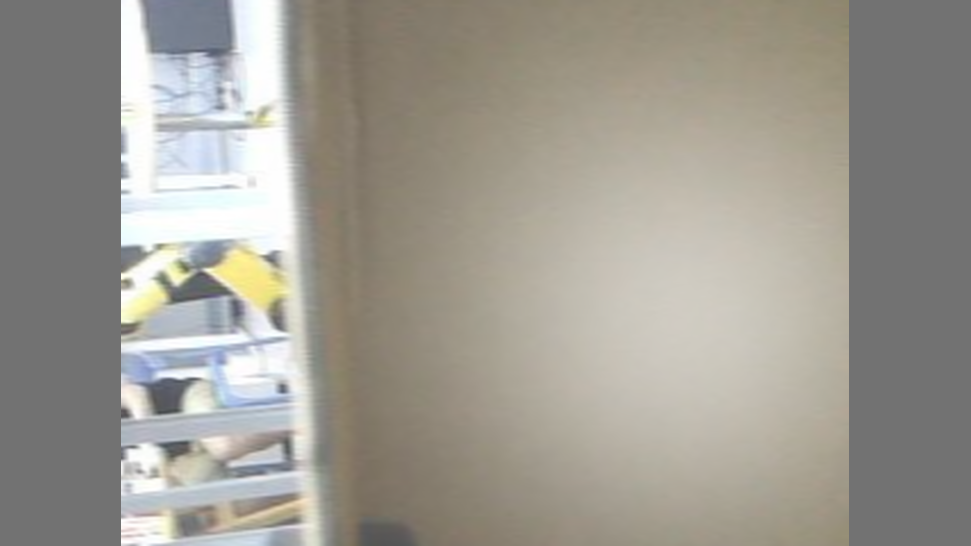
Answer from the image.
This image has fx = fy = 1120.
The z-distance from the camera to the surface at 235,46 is 4.9 meters.
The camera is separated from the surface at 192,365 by 4.0 meters.
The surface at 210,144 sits 4.7 meters from the camera.
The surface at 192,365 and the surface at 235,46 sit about 1.6 meters from each other.
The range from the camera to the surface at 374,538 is 0.1 meters.
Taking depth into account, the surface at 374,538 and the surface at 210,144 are 4.7 meters apart.
